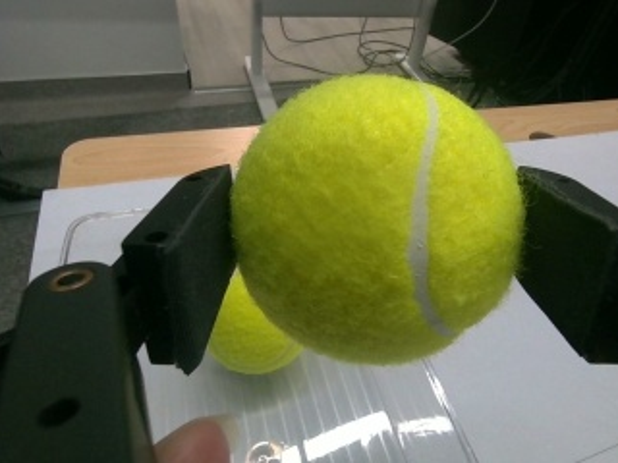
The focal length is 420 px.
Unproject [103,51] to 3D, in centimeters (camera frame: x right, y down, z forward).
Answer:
(-75.4, -66.7, 161.0)

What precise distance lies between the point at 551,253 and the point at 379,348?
0.145 feet

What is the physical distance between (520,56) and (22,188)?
1844 mm

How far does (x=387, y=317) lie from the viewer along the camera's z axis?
8.7cm

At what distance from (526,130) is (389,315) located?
21.37 inches

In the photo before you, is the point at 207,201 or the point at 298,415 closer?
the point at 207,201

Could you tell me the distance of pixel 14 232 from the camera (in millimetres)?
1193

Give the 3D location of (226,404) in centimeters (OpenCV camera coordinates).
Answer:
(-4.7, 10.0, 24.6)

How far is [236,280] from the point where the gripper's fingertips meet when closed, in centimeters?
13.4

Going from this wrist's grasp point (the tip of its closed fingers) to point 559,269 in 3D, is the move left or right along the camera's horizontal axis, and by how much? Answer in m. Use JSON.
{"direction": "right", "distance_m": 0.041}

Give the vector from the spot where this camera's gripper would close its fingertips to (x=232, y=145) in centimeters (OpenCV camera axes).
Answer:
(-9.4, -8.6, 34.5)

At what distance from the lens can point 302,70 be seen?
198.5cm

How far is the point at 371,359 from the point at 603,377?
269mm

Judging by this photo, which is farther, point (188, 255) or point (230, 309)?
point (230, 309)

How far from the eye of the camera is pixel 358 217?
0.083 m

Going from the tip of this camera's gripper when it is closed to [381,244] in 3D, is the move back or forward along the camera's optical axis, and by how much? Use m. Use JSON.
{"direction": "back", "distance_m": 0.024}

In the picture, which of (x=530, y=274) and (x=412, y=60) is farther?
(x=412, y=60)

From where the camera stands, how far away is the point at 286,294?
93 mm

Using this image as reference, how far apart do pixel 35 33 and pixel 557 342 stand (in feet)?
6.013

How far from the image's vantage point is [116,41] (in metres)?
1.598

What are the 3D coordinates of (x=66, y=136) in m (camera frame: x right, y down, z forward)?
(-0.819, -0.325, 1.495)

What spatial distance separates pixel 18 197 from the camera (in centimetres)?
125.7

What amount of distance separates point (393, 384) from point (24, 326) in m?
0.231

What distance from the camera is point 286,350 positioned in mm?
227

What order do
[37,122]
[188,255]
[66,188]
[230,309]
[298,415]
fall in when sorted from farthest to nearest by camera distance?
1. [37,122]
2. [66,188]
3. [298,415]
4. [230,309]
5. [188,255]

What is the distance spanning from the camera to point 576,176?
0.432m

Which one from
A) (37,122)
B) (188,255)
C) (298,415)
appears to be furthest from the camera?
(37,122)
